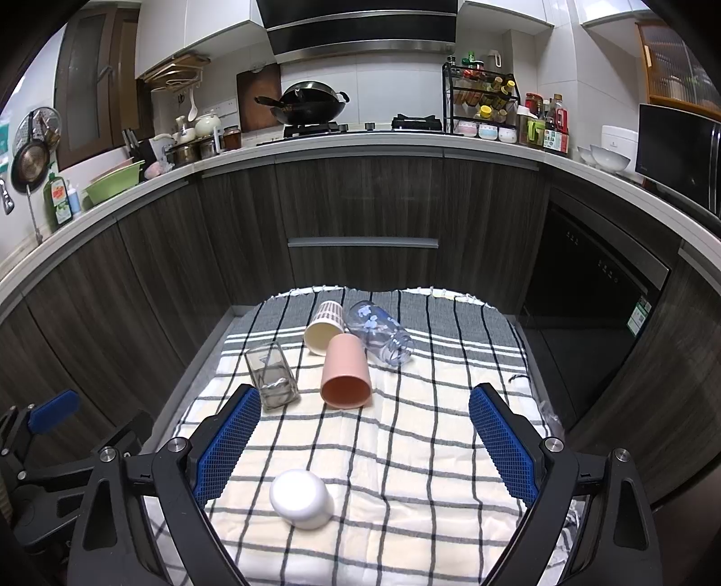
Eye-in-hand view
Find the distance between the matte pink cup seen at 346,372 and the white cup seen at 300,498. Answer in a sentence. -> Taking depth into account, the matte pink cup seen at 346,372 and the white cup seen at 300,498 are 17.8 cm apart.
Pick the nearer of the black wok seen at 311,108 and the matte pink cup seen at 346,372. Answer in a sentence. -> Between the matte pink cup seen at 346,372 and the black wok seen at 311,108, the nearer to the camera turns out to be the matte pink cup.
ok so the white cup seen at 300,498 and the table stand dark wood-grain cabinets seen at 361,203, which one is further away from the camera in this shot
Answer in a sentence. -> From the camera's viewpoint, the farther of the white cup seen at 300,498 and the table stand dark wood-grain cabinets seen at 361,203 is the table stand dark wood-grain cabinets.
Distance between the black wok seen at 311,108 and the table stand dark wood-grain cabinets seen at 361,203 please
Answer in a sentence. -> From the black wok seen at 311,108 to the table stand dark wood-grain cabinets seen at 361,203 it is 47.5 cm.
Tell me the distance from the viewpoint to the checked cloth seen at 406,451. Answer in a sentence. -> The z-distance from the camera to the checked cloth seen at 406,451 is 33.7 cm.
how far away is point 299,157 from the cream paper cup seen at 325,327
Answer in a sentence. -> The distance of the cream paper cup seen at 325,327 from point 299,157 is about 70.0 cm.
Point 155,366 farther than the cream paper cup seen at 325,327 by? Answer in a sentence. -> In this image, point 155,366 is behind the cream paper cup seen at 325,327 by roughly 31.9 cm.
Give me the range from the camera to point 299,157. Tell me briefly. -> Point 299,157 has a depth from the camera of 84.7 cm.
